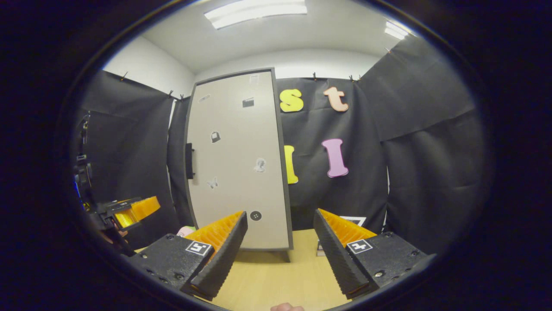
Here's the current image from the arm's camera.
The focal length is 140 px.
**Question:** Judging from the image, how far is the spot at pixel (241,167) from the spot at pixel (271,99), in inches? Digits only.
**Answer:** 12.1

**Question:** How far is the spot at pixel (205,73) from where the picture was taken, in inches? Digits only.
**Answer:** 58.9

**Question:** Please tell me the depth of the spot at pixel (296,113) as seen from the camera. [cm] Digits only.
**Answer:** 107.5

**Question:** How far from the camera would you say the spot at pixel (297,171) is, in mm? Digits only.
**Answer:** 1000

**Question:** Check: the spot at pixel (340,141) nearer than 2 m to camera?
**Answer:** Yes.

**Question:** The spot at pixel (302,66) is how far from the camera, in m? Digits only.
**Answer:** 1.326

